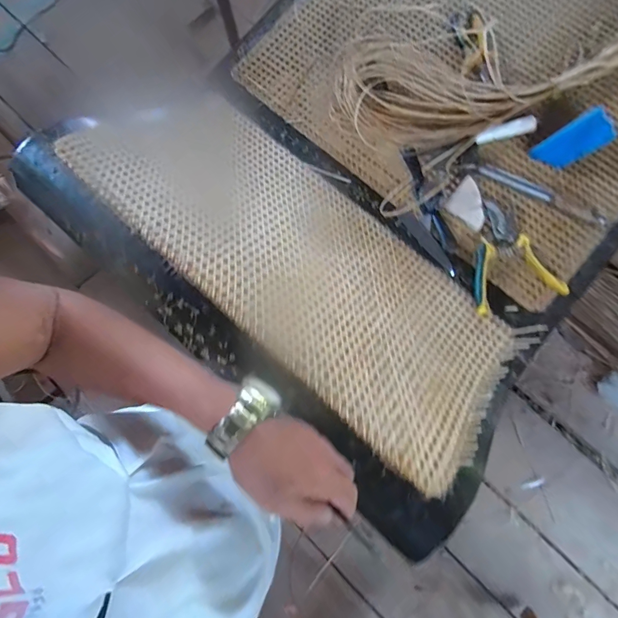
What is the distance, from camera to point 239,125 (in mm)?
636

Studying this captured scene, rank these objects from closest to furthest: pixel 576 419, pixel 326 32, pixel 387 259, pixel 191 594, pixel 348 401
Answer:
pixel 191 594
pixel 348 401
pixel 387 259
pixel 326 32
pixel 576 419

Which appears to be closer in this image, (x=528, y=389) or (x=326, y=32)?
(x=326, y=32)

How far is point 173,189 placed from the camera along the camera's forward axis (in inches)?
20.89

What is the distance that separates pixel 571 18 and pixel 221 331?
80.8 centimetres

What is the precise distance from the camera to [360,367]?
0.461 meters

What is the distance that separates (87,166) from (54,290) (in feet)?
0.872

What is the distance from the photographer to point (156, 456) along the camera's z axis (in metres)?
0.327

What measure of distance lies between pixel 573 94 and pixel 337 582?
145.5 cm

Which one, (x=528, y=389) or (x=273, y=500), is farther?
(x=528, y=389)

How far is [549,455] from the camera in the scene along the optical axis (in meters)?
1.179

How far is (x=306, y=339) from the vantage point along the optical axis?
18.05 inches

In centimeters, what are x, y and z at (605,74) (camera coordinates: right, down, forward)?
(48.8, -38.6, 58.8)

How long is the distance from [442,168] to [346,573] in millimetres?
1276

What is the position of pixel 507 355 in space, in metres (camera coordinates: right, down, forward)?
(0.306, 0.071, 0.550)

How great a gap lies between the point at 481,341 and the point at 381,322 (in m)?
0.172

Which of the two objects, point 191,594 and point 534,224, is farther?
point 534,224

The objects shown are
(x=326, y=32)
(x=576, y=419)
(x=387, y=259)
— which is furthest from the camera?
(x=576, y=419)

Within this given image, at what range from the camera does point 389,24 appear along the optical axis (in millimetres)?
656

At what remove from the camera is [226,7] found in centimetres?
134.5

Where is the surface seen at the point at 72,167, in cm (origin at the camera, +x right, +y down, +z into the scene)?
(-33.5, -20.1, 50.5)

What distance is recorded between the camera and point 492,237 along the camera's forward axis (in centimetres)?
58.1

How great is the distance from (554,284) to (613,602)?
1.208 metres
